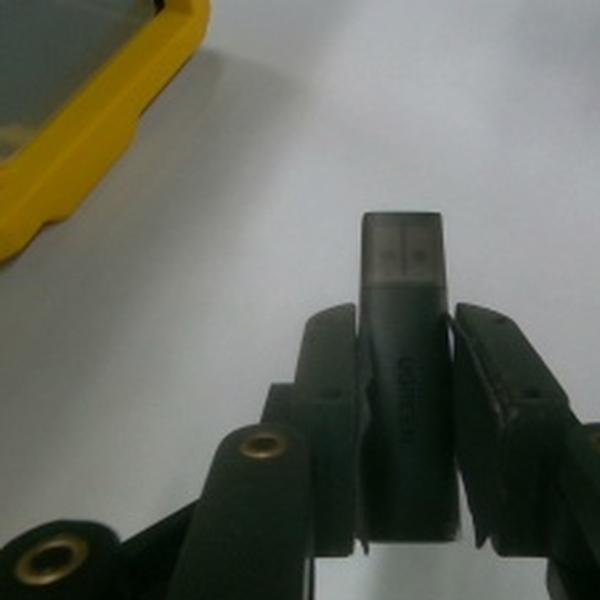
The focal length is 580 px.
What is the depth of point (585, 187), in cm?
25.7
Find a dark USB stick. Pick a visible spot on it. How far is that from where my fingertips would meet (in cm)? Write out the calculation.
Where the fingertips would meet: pixel (399, 357), depth: about 11.4 cm
Dark USB stick: pixel (410, 492), depth: about 8.4 cm
Forward = object depth - fingertip depth = 8.4 - 11.4 = -3.0 cm
Right of the fingertips: about -0.1 cm
Down from the fingertips: about 1.8 cm
Straight-line distance = sqrt(forward^2 + right^2 + down^2) = sqrt((-3.0)^2 + (-0.1)^2 + 1.8^2) = 3.5 cm
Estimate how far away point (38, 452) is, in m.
0.179
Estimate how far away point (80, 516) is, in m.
0.170
